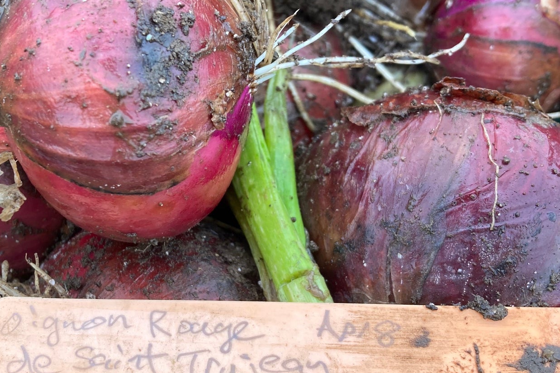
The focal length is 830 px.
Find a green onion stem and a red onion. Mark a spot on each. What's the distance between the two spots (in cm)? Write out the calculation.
Green onion stem: at (274, 225), depth ≈ 20.7 cm
Red onion: at (117, 76), depth ≈ 16.7 cm
Gap across the image ≈ 5.0 cm
Depth gap = 20.7 - 16.7 = 4.0 cm
Total distance = √(gap across the image² + depth gap²) = √(5.0² + 4.0²) = 6.4 cm
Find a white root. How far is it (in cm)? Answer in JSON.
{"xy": [495, 165], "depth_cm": 19.5}
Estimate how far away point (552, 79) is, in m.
0.25
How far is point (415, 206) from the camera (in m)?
0.20
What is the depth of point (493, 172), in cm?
19.5
